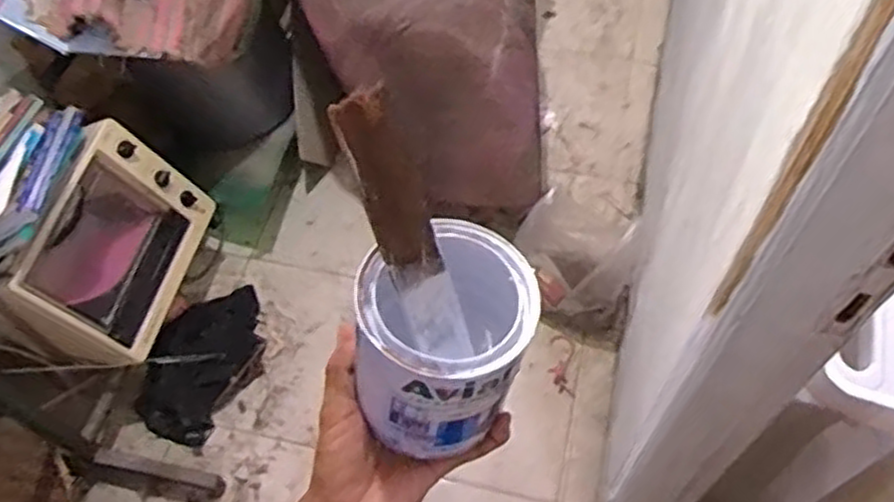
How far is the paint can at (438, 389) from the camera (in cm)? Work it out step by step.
Opposite edges: (446, 218), (446, 456)
Actual span ≈ 15.0 cm
Span in the image = 456 - 218 = 238 px
Focal length ≈ 770 px
Depth = focal length * actual span / span in the image = 770 * 15.0 / 238 = 48.5 cm
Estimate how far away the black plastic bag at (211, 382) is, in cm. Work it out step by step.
Opposite edges: (255, 291), (146, 427)
Actual span ≈ 39.6 cm
Span in the image = sqrt((255 - 146)^2 + (427 - 291)^2) = 174 px
Depth = focal length * actual span / span in the image = 770 * 39.6 / 174 = 175.2 cm
